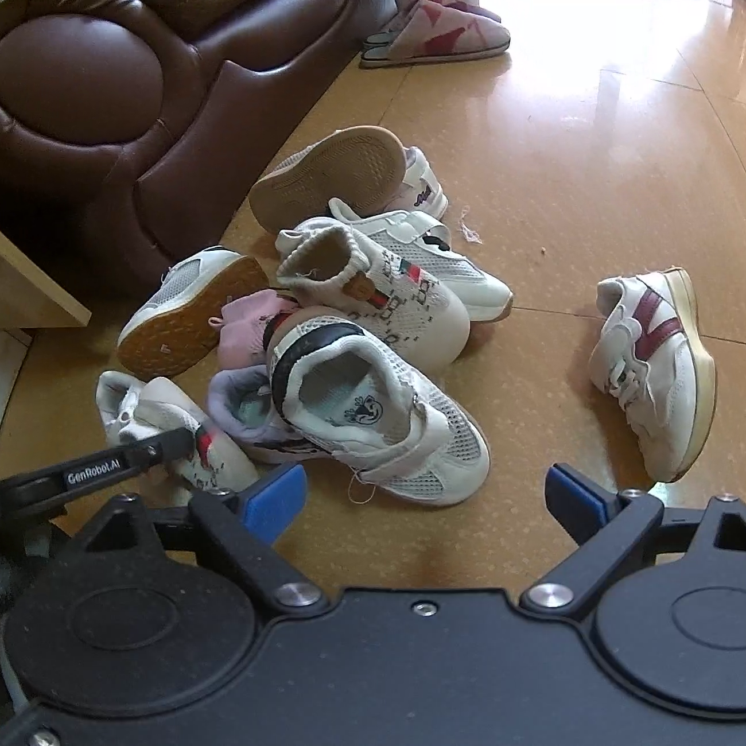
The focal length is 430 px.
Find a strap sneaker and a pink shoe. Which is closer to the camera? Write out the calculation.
Strap sneaker: at (341, 387), depth ~ 22.2 cm
Pink shoe: at (252, 317), depth ~ 30.9 cm
Depths: 22.2 < 30.9
Closer: strap sneaker
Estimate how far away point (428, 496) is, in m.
0.26
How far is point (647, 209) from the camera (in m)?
0.37
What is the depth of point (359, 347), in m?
0.21
